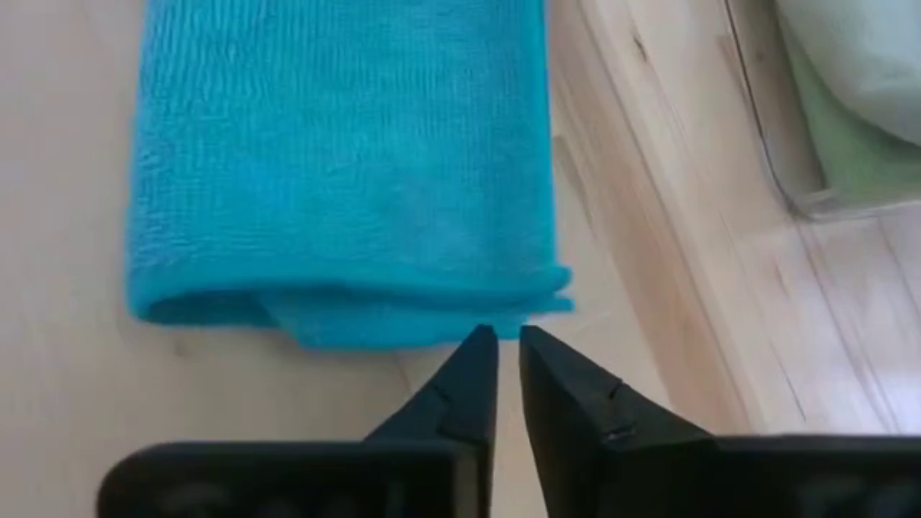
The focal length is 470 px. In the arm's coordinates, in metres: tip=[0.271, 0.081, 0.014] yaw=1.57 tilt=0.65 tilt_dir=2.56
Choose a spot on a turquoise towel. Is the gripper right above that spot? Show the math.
Turquoise towel: at (340, 215)
Where the gripper would land: (448, 340)
Gap right in the picture ≈ -0.035 m
Gap up in the picture ≈ 0.035 m
Picture right, in the arm's axes = (cos(yaw), sin(yaw)) = (cos(1.57), sin(1.57)) = (0.001, 1.000)
Picture up, in the arm's axes = (-sin(yaw), cos(yaw)) = (-1.000, 0.001)
Move = gap right * picture right + gap up * picture up = -0.035 * (0.001, 1.000) + 0.035 * (-1.000, 0.001) = (-0.035, -0.035) m
Goal = tip + move = (0.271, 0.081) + (-0.035, -0.035) = (0.236, 0.046) m
Distance to move = sqrt((-0.035)^2 + (-0.035)^2) = 0.049 m
Lined up (within 0.02 m)? 0.049 >= 0.02, so no
